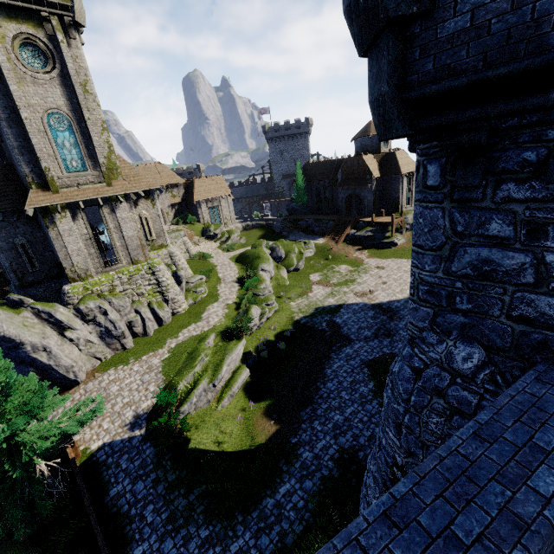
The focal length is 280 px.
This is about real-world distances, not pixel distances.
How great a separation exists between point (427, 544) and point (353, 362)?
18305 millimetres

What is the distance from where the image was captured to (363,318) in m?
24.6

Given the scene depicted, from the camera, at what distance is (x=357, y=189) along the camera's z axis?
43.6 meters

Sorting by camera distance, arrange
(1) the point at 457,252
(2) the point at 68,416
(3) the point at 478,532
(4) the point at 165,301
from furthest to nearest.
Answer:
(4) the point at 165,301 > (2) the point at 68,416 > (1) the point at 457,252 > (3) the point at 478,532

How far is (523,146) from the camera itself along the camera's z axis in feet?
11.8

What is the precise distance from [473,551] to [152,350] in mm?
21277

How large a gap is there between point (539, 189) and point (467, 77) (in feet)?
5.67

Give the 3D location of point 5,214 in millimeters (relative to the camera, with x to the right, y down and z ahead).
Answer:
(-19135, -4425, 19531)

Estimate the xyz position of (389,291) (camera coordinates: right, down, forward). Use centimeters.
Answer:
(1154, 147, 2852)

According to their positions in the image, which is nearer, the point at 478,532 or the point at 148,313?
the point at 478,532

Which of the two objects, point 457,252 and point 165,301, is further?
point 165,301

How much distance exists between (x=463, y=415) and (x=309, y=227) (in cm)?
4423

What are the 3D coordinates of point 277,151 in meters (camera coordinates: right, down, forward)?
(0.11, -30.42, 67.38)

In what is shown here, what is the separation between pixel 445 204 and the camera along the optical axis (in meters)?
4.46

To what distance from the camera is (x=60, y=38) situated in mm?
17359

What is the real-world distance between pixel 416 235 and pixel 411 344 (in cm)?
237

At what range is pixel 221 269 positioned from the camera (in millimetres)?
32938

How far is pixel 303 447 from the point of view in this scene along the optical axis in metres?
14.5

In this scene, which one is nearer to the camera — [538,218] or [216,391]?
[538,218]

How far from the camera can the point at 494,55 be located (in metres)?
3.17

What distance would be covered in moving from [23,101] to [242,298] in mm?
19803

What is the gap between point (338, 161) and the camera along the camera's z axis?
48906 millimetres

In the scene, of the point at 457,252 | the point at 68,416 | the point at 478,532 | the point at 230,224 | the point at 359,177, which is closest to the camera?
the point at 478,532
